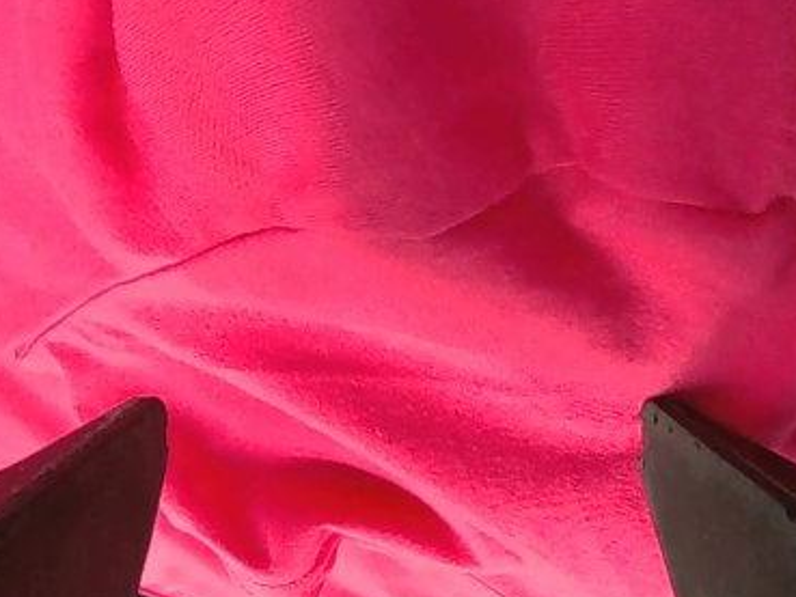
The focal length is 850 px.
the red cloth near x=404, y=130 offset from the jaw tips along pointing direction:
0.01 m
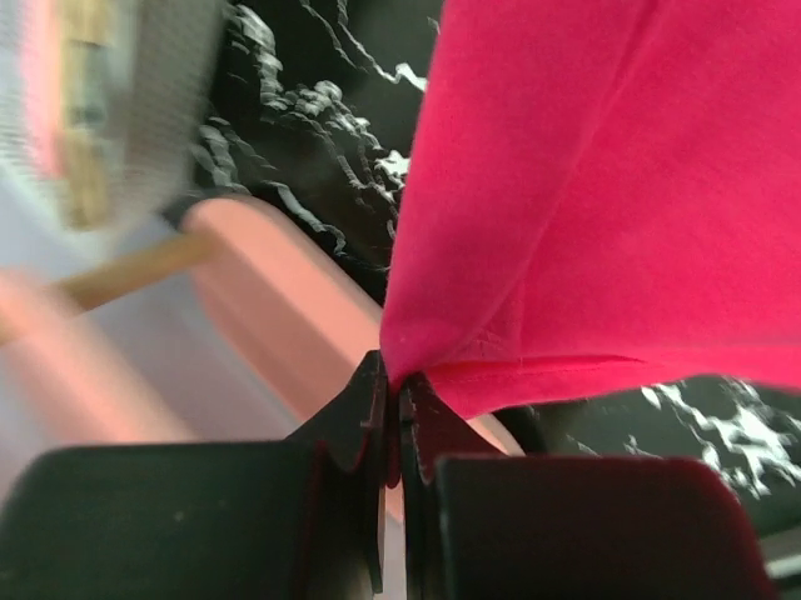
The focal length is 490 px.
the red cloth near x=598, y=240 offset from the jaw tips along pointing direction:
0.07 m
